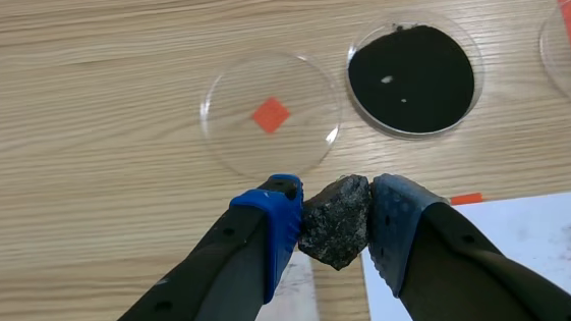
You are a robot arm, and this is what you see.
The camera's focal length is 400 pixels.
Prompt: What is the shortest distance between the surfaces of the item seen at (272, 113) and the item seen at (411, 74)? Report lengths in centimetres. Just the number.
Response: 4.1

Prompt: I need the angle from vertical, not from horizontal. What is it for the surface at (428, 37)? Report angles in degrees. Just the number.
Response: 88

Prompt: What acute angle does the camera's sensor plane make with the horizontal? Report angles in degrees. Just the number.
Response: 17

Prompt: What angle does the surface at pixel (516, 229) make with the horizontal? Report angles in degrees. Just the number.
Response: 0

